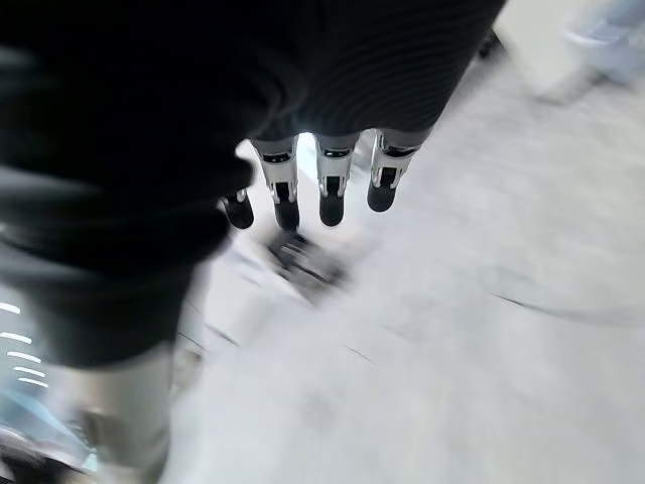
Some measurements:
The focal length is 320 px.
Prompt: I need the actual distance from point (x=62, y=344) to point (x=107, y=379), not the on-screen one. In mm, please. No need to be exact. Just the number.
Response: 16

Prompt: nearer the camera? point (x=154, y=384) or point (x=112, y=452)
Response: point (x=154, y=384)

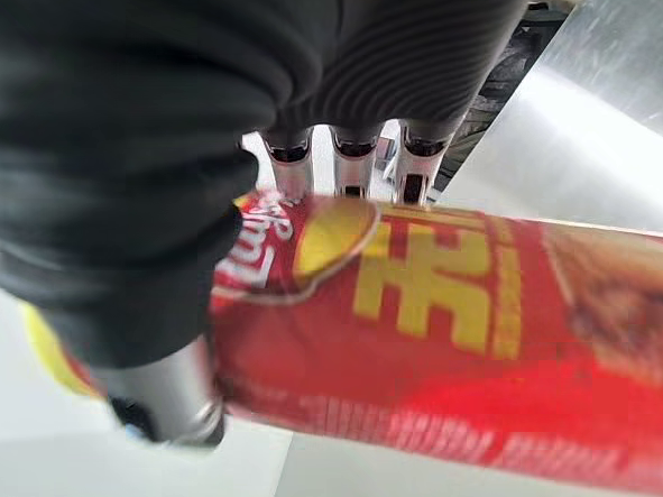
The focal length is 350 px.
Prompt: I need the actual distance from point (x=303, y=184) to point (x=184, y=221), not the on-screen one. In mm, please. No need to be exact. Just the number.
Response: 77

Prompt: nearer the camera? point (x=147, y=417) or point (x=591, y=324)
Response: point (x=147, y=417)

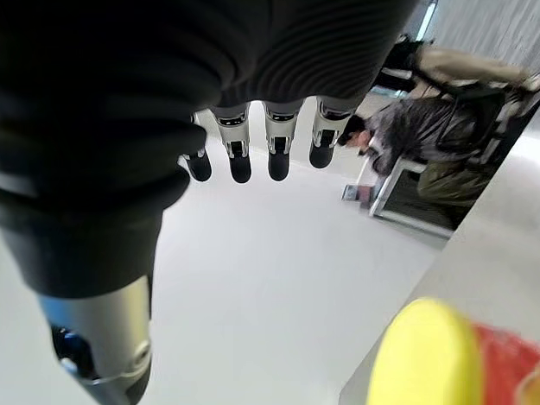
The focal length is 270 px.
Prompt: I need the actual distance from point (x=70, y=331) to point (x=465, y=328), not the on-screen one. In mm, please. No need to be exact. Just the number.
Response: 182

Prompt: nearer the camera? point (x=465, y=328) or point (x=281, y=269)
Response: point (x=465, y=328)

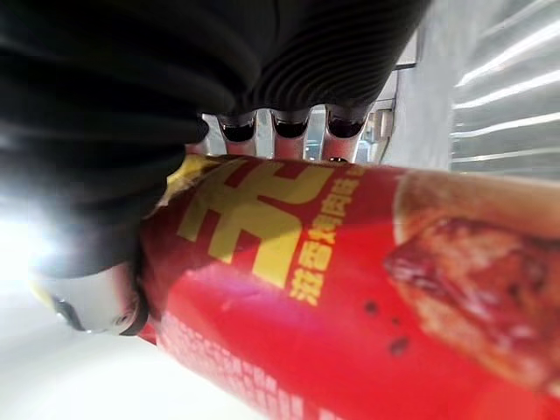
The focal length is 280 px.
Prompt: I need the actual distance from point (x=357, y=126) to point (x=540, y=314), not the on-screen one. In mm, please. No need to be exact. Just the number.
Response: 93

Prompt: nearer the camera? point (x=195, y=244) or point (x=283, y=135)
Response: point (x=195, y=244)

